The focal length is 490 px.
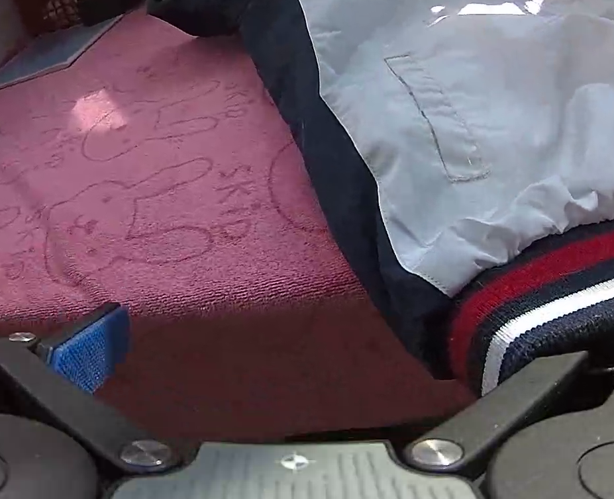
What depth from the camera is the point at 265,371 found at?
208mm

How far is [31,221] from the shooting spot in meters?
0.260

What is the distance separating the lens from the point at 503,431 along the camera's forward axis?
0.222 ft

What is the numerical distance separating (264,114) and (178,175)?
6.7cm

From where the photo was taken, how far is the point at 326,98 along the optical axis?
23.2cm

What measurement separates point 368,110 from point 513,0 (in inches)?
8.99

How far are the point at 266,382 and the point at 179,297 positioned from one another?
0.053 meters

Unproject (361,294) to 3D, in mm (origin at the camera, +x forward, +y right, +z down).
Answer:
(190, 21, 18)

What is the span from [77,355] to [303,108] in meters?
0.166

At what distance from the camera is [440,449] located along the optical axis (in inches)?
2.55

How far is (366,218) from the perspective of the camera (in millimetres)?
182

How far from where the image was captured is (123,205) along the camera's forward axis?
25.2cm

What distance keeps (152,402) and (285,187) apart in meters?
0.122

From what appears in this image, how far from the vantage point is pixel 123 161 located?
0.286 meters

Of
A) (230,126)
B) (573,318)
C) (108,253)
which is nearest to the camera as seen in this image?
(573,318)

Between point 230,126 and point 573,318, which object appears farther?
point 230,126

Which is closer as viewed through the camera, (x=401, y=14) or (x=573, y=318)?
(x=573, y=318)

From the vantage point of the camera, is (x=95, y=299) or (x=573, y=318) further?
(x=95, y=299)

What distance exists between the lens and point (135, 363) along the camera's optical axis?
211 millimetres

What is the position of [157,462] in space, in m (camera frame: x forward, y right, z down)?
(0.061, -0.020, 0.029)

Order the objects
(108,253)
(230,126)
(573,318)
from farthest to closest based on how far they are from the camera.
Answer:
(230,126) → (108,253) → (573,318)

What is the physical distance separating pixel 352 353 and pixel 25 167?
26.6 cm

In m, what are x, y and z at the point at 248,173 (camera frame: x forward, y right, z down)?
(0.250, -0.030, -0.039)
